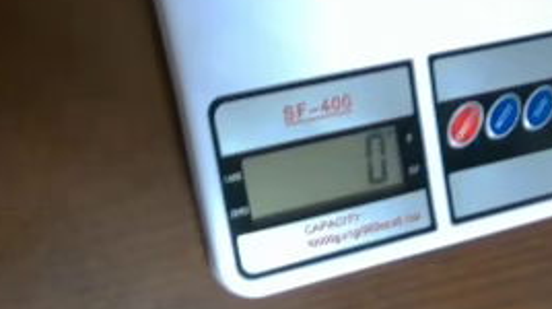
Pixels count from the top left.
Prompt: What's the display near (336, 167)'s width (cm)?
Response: 1.8 cm.

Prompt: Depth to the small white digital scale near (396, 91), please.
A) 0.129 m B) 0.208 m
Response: B

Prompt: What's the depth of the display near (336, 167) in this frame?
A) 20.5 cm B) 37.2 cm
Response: A

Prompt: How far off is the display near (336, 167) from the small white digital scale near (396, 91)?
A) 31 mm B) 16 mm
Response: A

